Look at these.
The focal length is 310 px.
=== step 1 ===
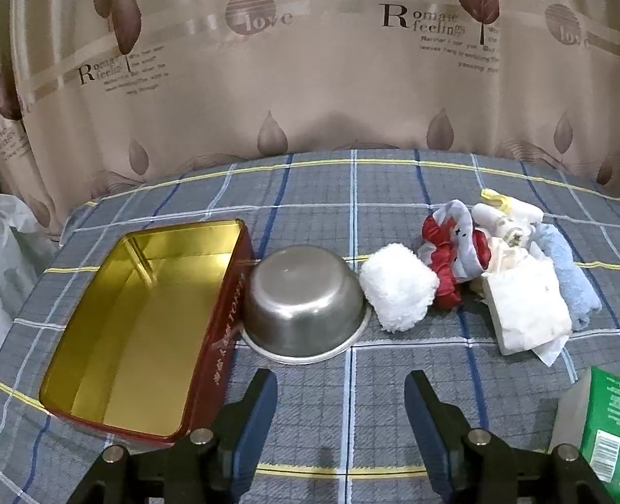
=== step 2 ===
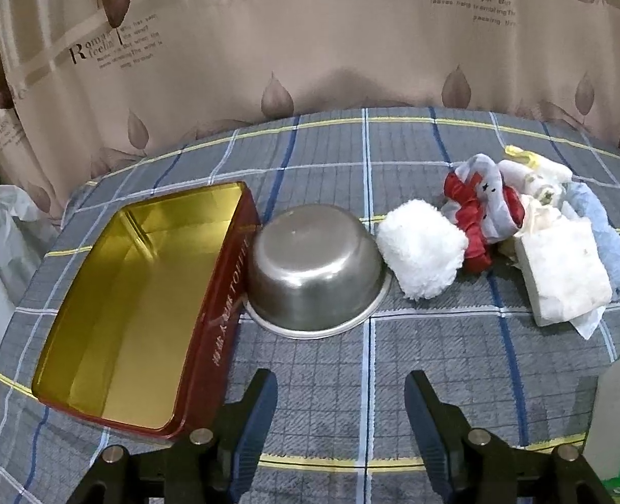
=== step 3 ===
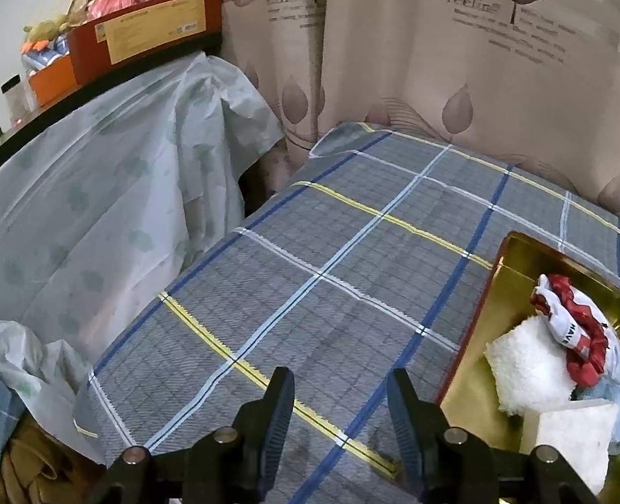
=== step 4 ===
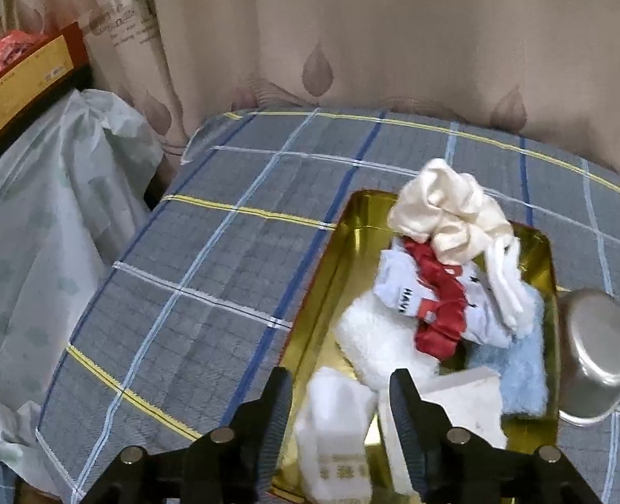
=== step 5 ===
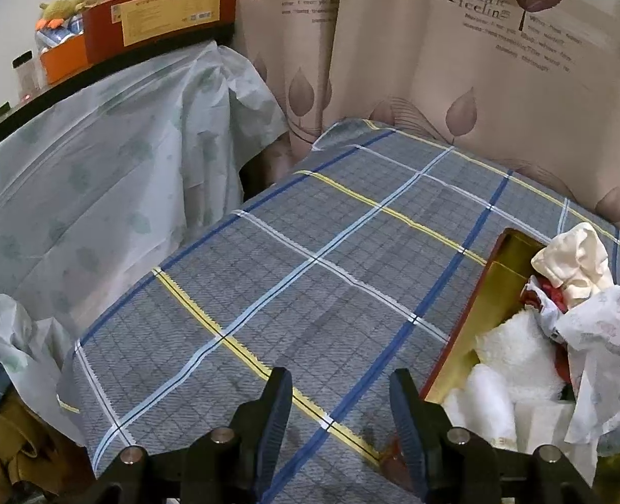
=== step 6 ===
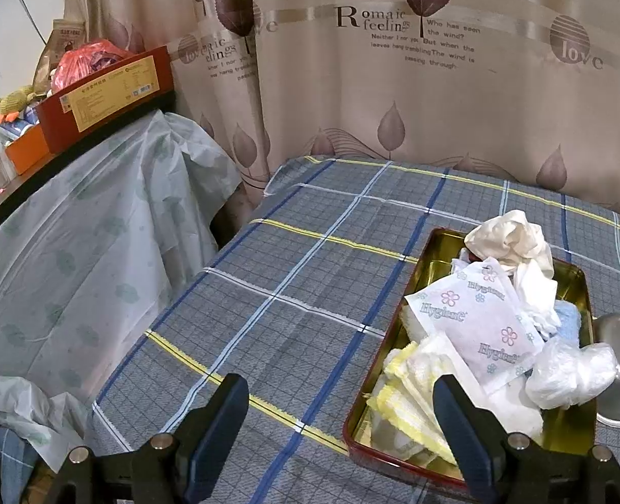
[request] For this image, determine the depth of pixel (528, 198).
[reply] 40.2 cm
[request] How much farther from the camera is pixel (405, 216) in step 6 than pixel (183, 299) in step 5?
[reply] 15.5 cm
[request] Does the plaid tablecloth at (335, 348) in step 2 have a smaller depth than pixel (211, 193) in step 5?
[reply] yes
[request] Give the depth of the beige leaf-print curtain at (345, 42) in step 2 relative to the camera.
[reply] 38.5 cm
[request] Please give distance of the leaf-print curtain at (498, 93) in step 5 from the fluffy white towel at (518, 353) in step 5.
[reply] 40.3 cm
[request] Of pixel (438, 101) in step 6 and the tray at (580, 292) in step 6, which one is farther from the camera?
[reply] pixel (438, 101) in step 6
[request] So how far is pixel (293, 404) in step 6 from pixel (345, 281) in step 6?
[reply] 14.7 cm
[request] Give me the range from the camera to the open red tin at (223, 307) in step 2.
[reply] 22.0 cm
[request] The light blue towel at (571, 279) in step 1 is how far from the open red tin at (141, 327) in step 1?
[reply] 43.6 cm
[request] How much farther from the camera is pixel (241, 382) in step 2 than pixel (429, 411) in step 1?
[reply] 12.5 cm
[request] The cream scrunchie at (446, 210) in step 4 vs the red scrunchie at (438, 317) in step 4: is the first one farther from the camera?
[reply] yes
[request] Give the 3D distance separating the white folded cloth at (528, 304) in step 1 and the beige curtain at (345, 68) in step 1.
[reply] 41.5 cm
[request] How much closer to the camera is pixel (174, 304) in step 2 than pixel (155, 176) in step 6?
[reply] 41.9 cm
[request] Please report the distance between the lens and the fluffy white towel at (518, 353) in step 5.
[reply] 16.7 cm
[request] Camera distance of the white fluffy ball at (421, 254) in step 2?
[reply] 20.6 cm
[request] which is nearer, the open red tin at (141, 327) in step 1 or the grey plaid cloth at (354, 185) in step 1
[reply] the open red tin
